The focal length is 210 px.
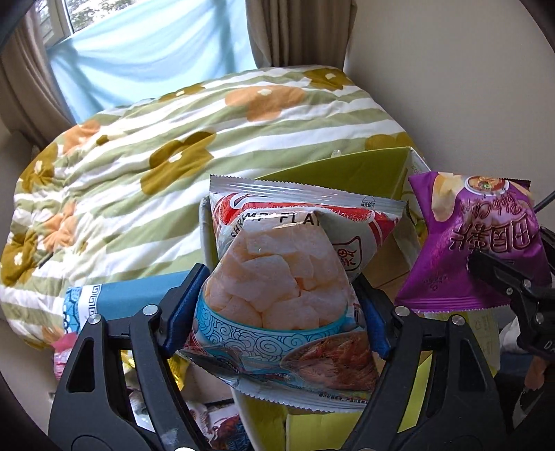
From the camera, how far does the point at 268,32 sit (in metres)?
0.793

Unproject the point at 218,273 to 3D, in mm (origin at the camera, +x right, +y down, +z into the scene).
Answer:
(-22, 22, 74)

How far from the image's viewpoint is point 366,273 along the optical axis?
0.259 meters

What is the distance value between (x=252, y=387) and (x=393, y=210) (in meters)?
0.104

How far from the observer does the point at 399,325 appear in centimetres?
6.2

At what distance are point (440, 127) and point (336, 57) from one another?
74.4cm

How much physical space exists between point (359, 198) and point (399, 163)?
18.2cm

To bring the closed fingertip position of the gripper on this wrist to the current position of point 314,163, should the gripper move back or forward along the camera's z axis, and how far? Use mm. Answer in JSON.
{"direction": "forward", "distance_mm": 73}

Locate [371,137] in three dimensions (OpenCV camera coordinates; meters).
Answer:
(0.313, -0.249, 0.632)

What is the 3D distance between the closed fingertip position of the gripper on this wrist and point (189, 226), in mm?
430

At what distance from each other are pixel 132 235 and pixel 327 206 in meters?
0.590

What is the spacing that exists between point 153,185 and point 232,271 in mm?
617

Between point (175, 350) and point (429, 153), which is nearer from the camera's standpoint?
point (175, 350)

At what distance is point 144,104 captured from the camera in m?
0.825

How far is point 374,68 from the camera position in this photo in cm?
78.6

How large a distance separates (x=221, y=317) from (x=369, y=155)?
0.696 feet

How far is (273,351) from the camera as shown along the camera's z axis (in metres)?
0.063

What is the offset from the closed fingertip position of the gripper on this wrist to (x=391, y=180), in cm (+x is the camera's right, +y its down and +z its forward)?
(15.0, -7.6, 11.9)

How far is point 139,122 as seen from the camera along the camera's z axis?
709 mm

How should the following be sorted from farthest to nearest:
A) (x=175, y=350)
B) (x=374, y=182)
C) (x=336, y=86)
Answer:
(x=336, y=86) → (x=374, y=182) → (x=175, y=350)

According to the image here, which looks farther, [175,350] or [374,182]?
[374,182]

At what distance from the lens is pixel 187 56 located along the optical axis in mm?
887

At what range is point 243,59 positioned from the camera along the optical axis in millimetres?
1038

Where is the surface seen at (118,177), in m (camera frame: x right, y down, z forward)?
(-0.577, -0.127, 0.612)

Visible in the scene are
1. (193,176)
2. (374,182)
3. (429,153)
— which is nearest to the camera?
(374,182)

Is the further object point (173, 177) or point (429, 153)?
point (429, 153)

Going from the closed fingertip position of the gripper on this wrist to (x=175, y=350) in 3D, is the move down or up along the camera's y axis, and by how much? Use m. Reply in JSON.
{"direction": "down", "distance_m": 0.017}
